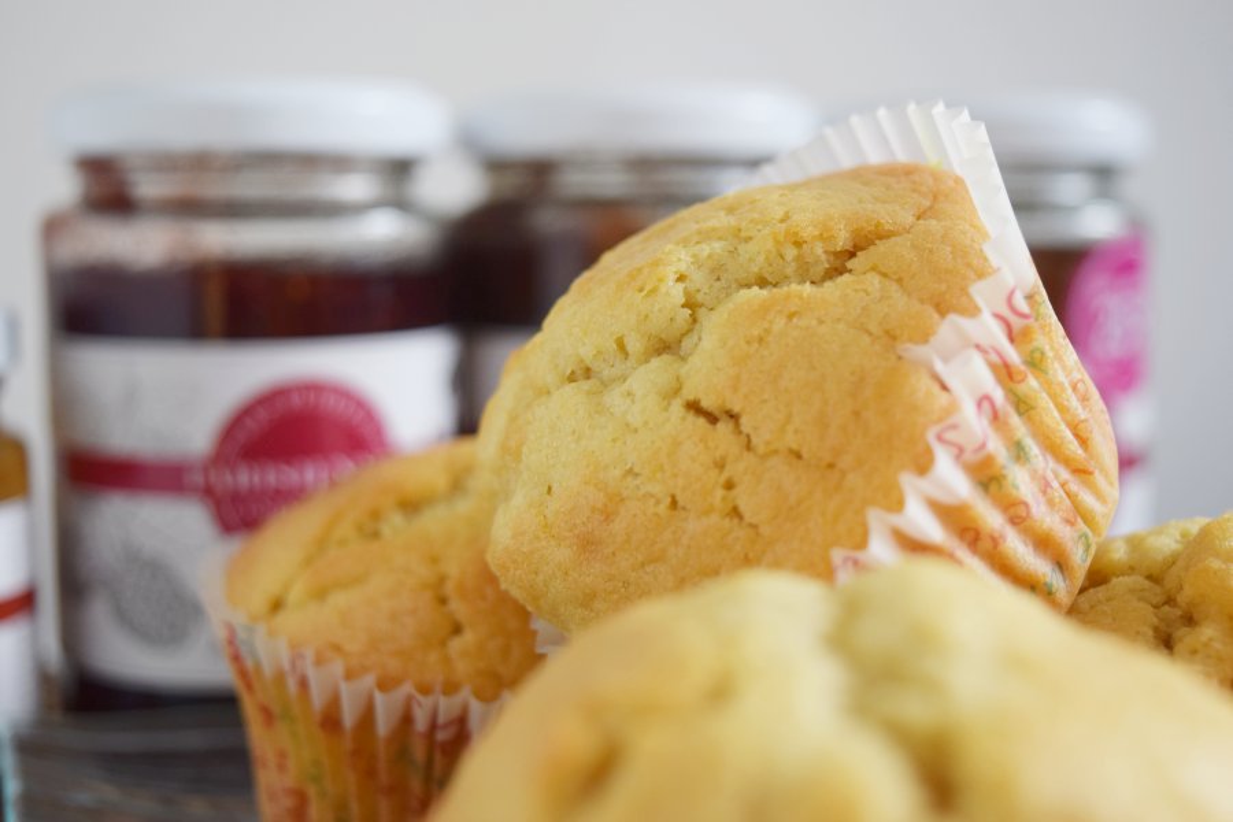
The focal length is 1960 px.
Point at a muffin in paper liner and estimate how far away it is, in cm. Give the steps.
Position in the image: (996, 382)
Edges: (914, 108), (1056, 607)
Span in the image = sqrt((1056 - 914)^2 + (607 - 108)^2) = 519 px
Actual span: about 5.8 cm
Depth = focal length * actual span / span in the image = 1960 * 5.8 / 519 = 21.9 cm
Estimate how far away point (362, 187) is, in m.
0.355
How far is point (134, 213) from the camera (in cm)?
34.4
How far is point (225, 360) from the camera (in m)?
0.333
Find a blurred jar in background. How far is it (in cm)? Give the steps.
Position in the image: (226, 345)
Edges: (100, 707), (319, 82)
Span in the image = sqrt((319 - 100)^2 + (707 - 82)^2) = 662 px
Actual span: about 11.5 cm
Depth = focal length * actual span / span in the image = 1960 * 11.5 / 662 = 34.0 cm
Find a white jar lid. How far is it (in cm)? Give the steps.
Position in the image: (255, 118)
Edges: (52, 118), (450, 118)
Span in the image = 450 - 52 = 398 px
Actual span: about 6.8 cm
Depth = focal length * actual span / span in the image = 1960 * 6.8 / 398 = 33.5 cm
